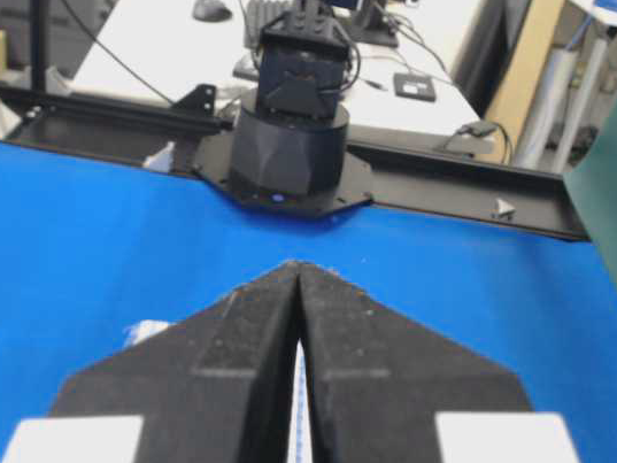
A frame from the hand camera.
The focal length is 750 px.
Query: Checking: how far is pixel (533, 197) from my camera right now?
Result: 0.899 metres.
Query: From the camera, how far is pixel (261, 228)?
Result: 0.708 metres.
Query: checking depth order, pixel (68, 445) or pixel (388, 79) nearer the camera?
Result: Pixel (68, 445).
Query: what depth is pixel (365, 248) at
Result: 0.703 metres.
Query: Guess how far pixel (37, 271) is from the lens.
Result: 0.596 metres.
Query: Give the depth of pixel (476, 71) relative to the camera.
Result: 1.614 metres.
Query: Pixel (261, 228) is how far from pixel (365, 248)?
Result: 0.101 metres.
